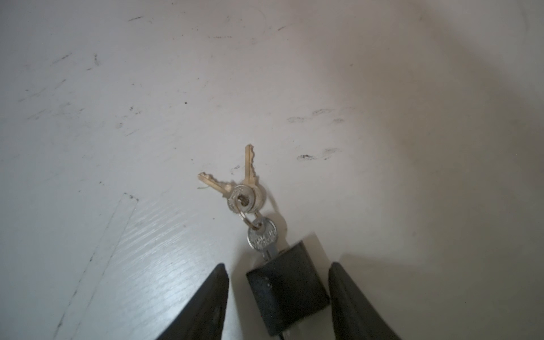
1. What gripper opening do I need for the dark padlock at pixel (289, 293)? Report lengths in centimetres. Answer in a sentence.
The width across the dark padlock at pixel (289, 293) works out to 3.2 centimetres.
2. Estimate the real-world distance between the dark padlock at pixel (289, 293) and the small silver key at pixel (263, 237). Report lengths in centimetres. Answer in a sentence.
The small silver key at pixel (263, 237) lies at a distance from the dark padlock at pixel (289, 293) of about 2.9 centimetres.
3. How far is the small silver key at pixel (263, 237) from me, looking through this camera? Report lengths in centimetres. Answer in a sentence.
The depth of the small silver key at pixel (263, 237) is 10.7 centimetres.
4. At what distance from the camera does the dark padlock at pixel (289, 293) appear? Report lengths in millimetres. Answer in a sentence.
In this image, the depth of the dark padlock at pixel (289, 293) is roughly 90 millimetres.
